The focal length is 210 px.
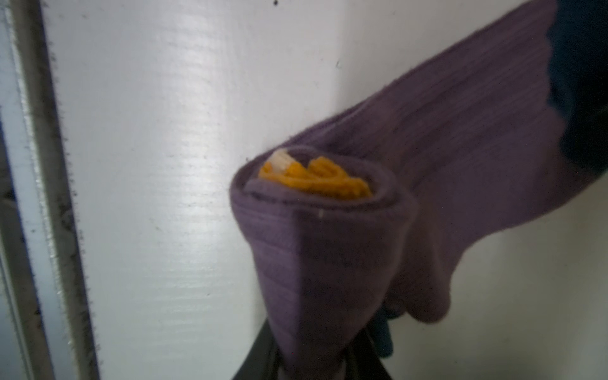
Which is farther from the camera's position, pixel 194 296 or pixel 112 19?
pixel 194 296

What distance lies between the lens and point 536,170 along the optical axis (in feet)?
0.324

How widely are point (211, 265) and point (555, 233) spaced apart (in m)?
0.181

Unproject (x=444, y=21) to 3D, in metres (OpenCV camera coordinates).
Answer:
(0.057, -0.064, 0.082)

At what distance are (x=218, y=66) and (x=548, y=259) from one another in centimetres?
19.3

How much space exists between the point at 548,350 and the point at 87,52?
0.281m

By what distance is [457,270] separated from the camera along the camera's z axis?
113mm

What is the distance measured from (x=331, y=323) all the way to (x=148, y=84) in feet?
0.324

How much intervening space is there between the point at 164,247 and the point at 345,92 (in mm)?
98

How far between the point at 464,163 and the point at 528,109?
0.112 feet

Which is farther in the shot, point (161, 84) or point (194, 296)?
point (194, 296)

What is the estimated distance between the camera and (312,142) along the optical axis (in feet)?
0.283

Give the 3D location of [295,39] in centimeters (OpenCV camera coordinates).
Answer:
(-0.3, -5.3, 7.9)

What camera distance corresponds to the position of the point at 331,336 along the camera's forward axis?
0.065 metres

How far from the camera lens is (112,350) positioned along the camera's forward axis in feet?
0.338

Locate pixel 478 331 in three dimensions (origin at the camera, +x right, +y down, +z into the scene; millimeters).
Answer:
(103, 78, 125)

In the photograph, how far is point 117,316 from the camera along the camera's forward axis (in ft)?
0.325

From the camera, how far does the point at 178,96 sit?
8.0 cm

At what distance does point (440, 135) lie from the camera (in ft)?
0.287

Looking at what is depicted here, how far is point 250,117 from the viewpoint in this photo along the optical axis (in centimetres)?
8.4

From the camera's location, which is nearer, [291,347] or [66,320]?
[291,347]
